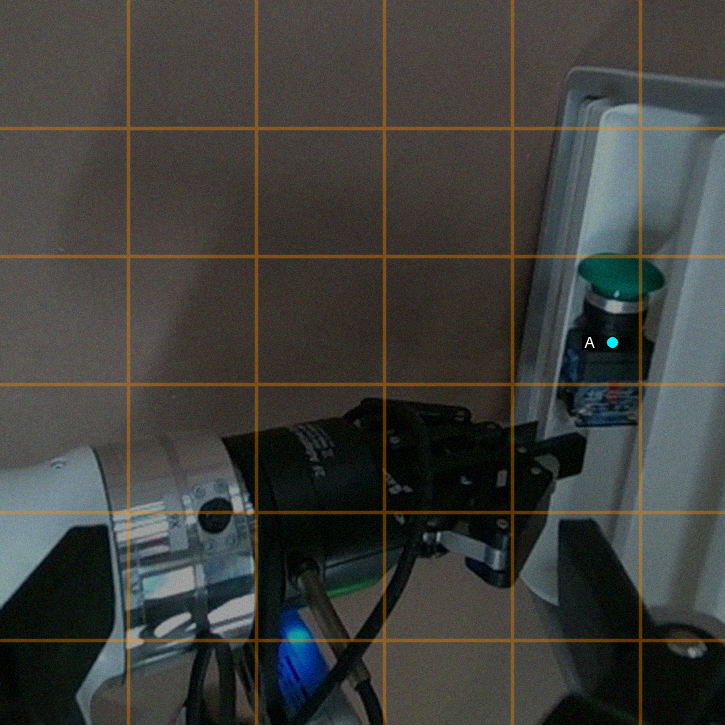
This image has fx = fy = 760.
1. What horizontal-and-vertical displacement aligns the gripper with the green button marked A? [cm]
To aim the arm at the green button marked A, jog it 11.4 cm right and 0.3 cm up.
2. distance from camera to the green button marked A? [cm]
The distance from the camera to the green button marked A is 33.8 cm.
